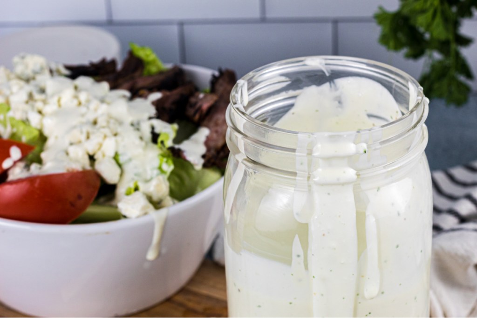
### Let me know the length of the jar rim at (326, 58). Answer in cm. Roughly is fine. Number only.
7

